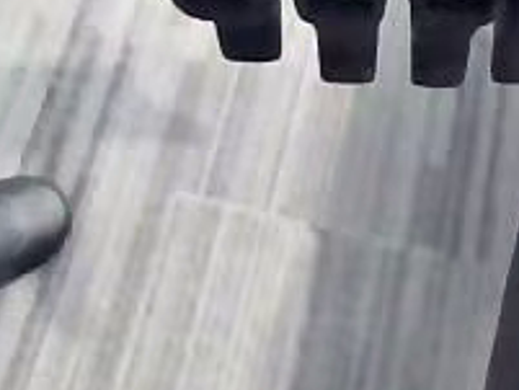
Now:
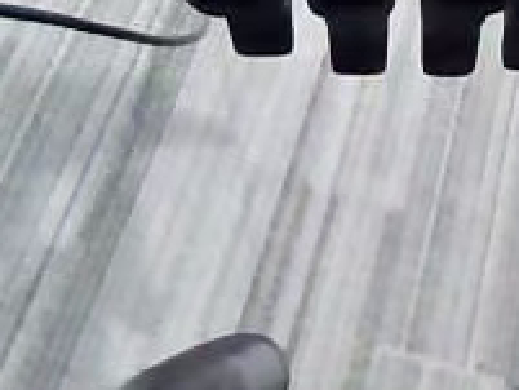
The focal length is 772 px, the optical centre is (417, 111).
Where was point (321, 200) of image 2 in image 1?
[104, 40]
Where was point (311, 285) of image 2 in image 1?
[92, 125]
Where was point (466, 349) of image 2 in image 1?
[262, 190]
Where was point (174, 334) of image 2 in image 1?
out of view
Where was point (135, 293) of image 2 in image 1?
out of view
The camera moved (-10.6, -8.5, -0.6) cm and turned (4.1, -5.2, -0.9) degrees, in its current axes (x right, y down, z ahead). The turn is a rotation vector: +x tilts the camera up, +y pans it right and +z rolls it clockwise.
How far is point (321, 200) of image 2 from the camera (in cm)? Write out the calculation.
In image 1: (104, 40)
Lens distortion: small
With the camera's turn undone = (104, 40) rotated by (-4.1, 5.2, 0.9) degrees = (185, 93)
Disparity in x = 185 − 321 = -136 px
Pixels from centre = 185 − 417 = -232 px
Depth = (focal length × move right − pixels from centre × move ahead) ÷ disparity = (772 × (-10.6) − (-232) × (-0.6)) ÷ (-136) = (-8183.2 − 139.2) ÷ (-136) = -8322.4 ÷ (-136) = 61.2 cm
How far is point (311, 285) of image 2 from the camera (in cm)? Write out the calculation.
In image 1: (92, 125)
Lens distortion: small
With the camera's turn undone = (92, 125) rotated by (-4.1, 5.2, 0.9) degrees = (170, 175)
Disparity in x = 170 − 311 = -141 px
Pixels from centre = 170 − 417 = -247 px
Depth = (focal length × move right − pixels from centre × move ahead) ÷ disparity = (772 × (-10.6) − (-247) × (-0.6)) ÷ (-141) = (-8183.2 − 148.2) ÷ (-141) = -8331.4 ÷ (-141) = 59.1 cm
